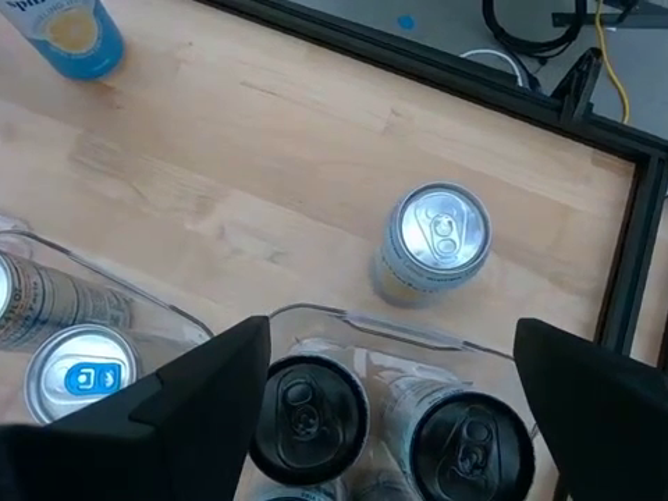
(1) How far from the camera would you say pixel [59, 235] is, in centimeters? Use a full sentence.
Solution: Along the camera's viewing axis, pixel [59, 235] is 38.2cm out.
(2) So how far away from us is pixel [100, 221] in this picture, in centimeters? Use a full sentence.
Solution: The distance from the camera to pixel [100, 221] comes out to 38.5cm.
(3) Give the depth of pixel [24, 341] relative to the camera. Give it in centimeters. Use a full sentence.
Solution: The depth of pixel [24, 341] is 24.8cm.
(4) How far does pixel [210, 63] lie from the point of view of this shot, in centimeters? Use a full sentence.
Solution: Judging by eye, pixel [210, 63] is 42.1cm from the camera.
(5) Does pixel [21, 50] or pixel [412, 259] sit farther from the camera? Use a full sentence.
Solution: Of the pair pixel [21, 50] and pixel [412, 259], the one farther out is pixel [21, 50].
